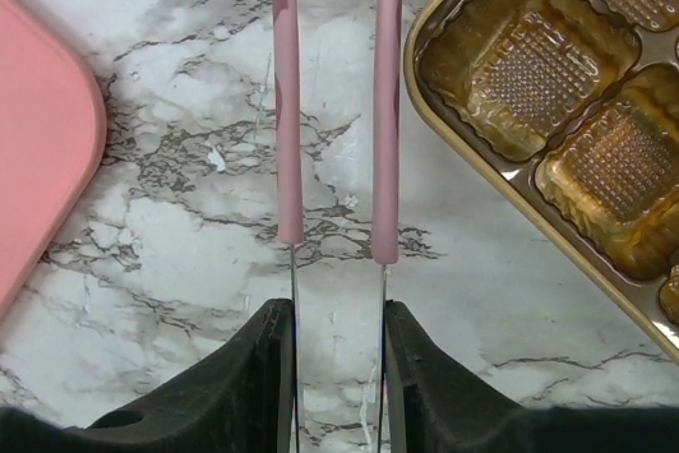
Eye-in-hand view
What is the depth gap between the gripper fingertips and the gold box at 645,151, along the approach direction only in inches? Digits only. Answer: 2.1
Tell me the sideways offset of the gold box at 645,151 relative to the end effector. Measure in inches. Digits only. Count right as positive. Answer: 3.8
